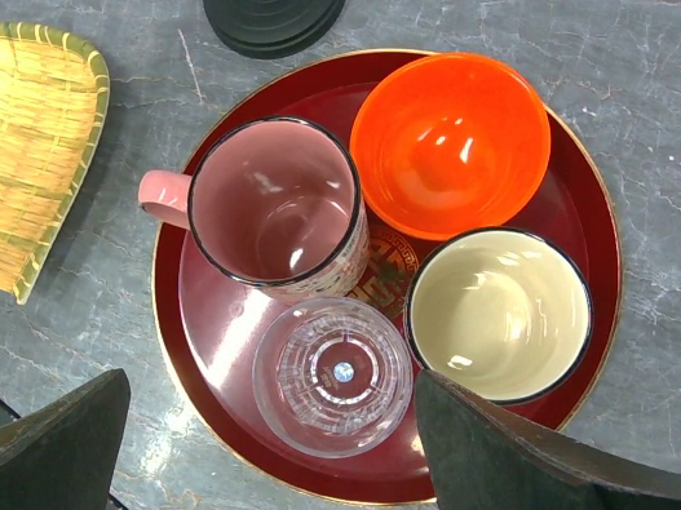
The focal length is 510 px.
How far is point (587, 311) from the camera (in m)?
0.241
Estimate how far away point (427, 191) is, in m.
0.319
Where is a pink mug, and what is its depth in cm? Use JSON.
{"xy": [272, 207], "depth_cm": 34.0}
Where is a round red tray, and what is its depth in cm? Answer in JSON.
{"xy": [211, 319], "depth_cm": 37.1}
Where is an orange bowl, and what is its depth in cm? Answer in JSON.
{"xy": [450, 136], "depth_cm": 31.3}
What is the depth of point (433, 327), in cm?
32.2
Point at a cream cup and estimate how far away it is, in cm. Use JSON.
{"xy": [499, 306], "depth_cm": 32.0}
